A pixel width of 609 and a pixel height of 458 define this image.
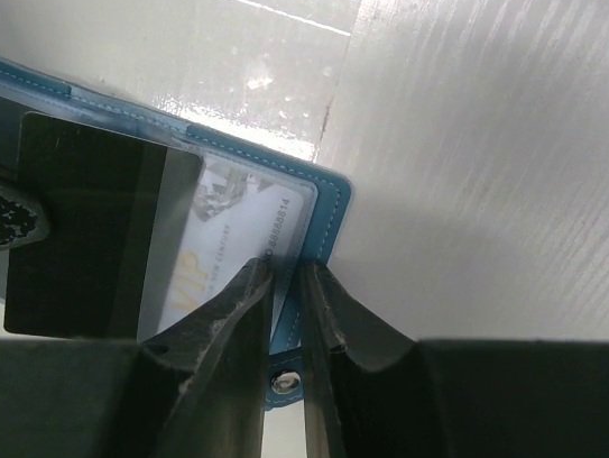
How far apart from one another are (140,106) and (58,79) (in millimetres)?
32

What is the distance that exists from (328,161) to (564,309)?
0.09 metres

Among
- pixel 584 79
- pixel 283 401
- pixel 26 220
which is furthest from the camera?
pixel 283 401

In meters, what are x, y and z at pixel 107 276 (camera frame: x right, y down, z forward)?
(-0.072, 0.017, 0.159)

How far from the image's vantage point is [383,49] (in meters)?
0.12

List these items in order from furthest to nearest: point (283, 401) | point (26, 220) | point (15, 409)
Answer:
1. point (283, 401)
2. point (26, 220)
3. point (15, 409)

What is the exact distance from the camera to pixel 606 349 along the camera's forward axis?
0.113ft

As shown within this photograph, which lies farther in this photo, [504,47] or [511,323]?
[511,323]

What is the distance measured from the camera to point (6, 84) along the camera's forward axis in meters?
0.15

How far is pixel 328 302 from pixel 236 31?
0.280 feet

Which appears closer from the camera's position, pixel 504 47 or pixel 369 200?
pixel 504 47

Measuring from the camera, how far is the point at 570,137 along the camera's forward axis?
122 millimetres

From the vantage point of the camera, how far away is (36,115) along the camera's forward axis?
0.14 meters

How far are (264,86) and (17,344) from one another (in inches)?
4.52

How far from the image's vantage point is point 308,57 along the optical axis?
0.13m

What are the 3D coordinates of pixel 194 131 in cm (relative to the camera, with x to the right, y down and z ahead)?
(-3.6, -3.2, 14.4)

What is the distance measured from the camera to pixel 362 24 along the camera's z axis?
0.12 metres

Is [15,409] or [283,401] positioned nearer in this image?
[15,409]

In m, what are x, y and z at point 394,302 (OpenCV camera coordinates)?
(0.031, 0.025, 0.152)

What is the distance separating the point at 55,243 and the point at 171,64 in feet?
0.25

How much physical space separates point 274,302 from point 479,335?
71mm

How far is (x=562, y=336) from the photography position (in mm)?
144

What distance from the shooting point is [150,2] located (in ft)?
0.43
